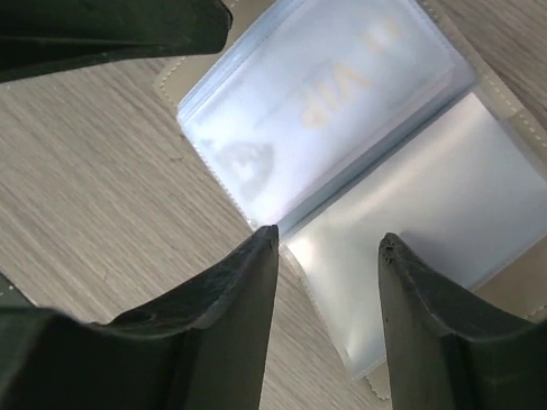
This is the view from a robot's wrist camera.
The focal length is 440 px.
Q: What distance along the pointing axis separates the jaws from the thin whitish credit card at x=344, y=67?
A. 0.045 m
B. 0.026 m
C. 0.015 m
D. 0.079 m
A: A.
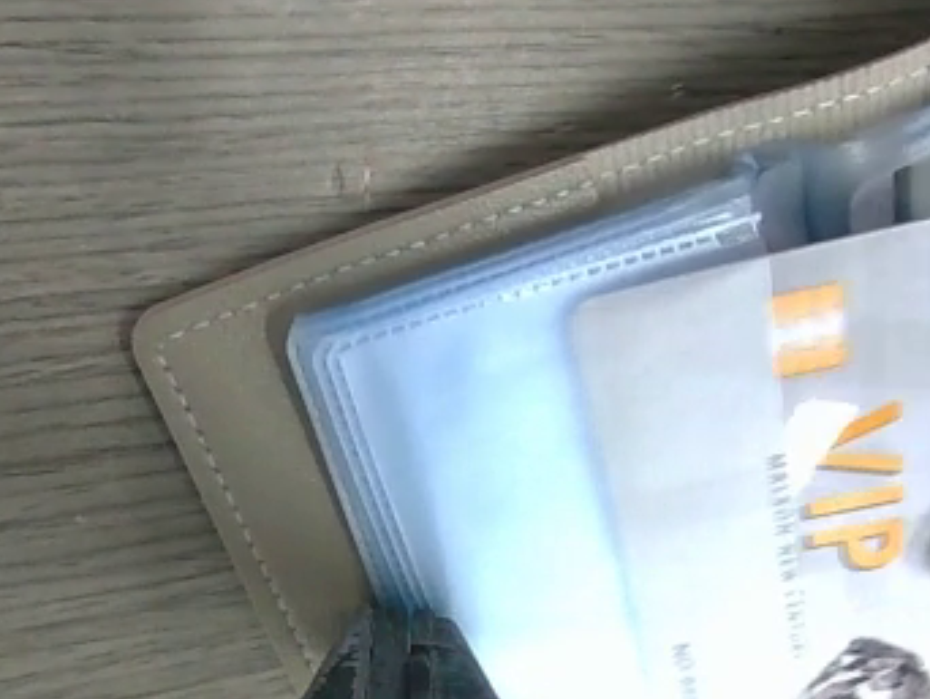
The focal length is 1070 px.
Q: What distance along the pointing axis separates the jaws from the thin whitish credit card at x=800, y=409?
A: 0.012 m
